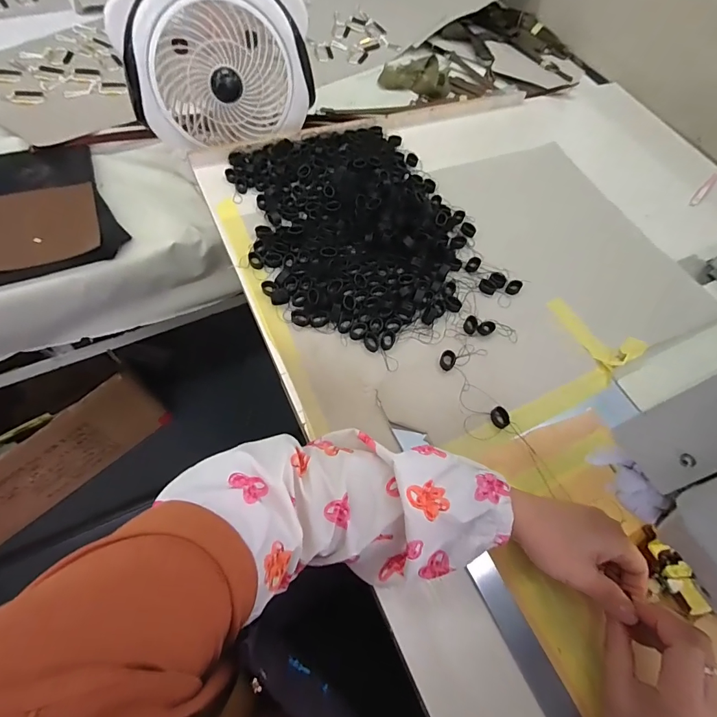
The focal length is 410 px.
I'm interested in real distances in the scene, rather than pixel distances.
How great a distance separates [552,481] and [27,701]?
1.237 ft

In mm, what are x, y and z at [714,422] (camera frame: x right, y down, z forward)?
(185, 33, 211)

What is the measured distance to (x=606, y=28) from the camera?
0.89m

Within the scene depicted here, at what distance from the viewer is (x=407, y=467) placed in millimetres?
303

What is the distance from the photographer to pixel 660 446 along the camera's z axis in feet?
0.82

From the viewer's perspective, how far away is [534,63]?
2.983 feet

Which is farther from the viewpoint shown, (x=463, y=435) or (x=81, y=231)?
(x=81, y=231)

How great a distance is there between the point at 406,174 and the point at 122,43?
0.39 metres

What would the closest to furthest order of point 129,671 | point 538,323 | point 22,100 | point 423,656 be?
point 129,671 < point 423,656 < point 538,323 < point 22,100

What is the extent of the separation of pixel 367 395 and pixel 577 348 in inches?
9.75

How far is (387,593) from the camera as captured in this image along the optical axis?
0.33 m

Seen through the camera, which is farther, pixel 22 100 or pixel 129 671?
pixel 22 100

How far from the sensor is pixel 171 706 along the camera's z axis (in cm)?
16.3

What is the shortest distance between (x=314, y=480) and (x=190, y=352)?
1192 millimetres

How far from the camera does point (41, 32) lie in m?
0.83

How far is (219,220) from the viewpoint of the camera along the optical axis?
0.51m

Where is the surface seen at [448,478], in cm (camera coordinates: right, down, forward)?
(6.9, 9.2, 30.8)

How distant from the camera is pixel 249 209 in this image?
0.52 meters

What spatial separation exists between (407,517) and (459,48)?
1.01 m

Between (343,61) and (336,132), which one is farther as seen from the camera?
(343,61)

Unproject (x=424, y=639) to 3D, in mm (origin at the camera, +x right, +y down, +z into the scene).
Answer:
(52, 220, 317)

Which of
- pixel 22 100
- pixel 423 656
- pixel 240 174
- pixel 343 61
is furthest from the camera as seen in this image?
pixel 343 61

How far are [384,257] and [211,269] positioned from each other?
12.63 inches
